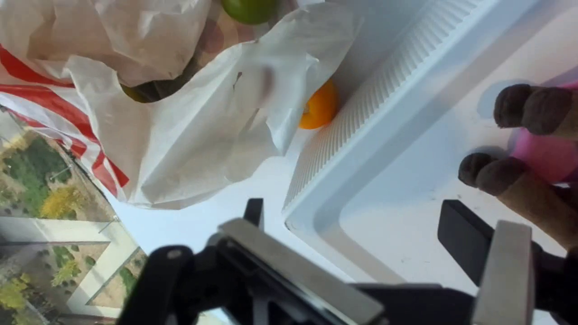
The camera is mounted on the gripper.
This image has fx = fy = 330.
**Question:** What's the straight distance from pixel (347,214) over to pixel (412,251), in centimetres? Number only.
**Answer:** 8.0

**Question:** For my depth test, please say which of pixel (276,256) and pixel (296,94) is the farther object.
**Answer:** pixel (296,94)

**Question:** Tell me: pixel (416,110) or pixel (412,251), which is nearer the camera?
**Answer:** pixel (416,110)

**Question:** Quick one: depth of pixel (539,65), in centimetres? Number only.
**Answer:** 23.5

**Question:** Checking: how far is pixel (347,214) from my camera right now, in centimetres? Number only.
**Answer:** 34.0

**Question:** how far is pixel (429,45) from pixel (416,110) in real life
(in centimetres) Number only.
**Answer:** 5.0

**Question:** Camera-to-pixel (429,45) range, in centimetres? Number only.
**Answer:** 25.7

